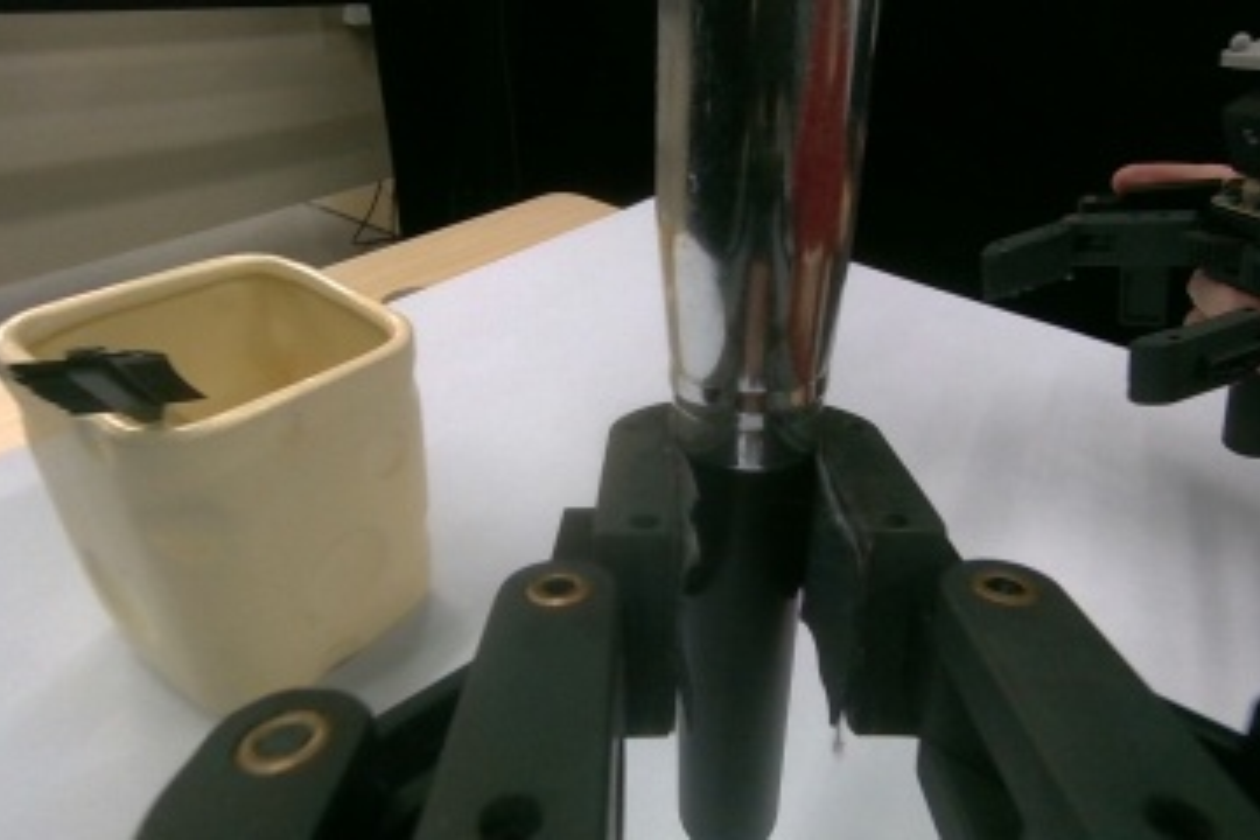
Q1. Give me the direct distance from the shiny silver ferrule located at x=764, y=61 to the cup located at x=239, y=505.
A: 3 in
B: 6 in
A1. B

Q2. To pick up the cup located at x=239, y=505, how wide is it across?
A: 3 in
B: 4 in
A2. B

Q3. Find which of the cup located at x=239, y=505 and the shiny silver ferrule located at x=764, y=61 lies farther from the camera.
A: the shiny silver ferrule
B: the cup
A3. B

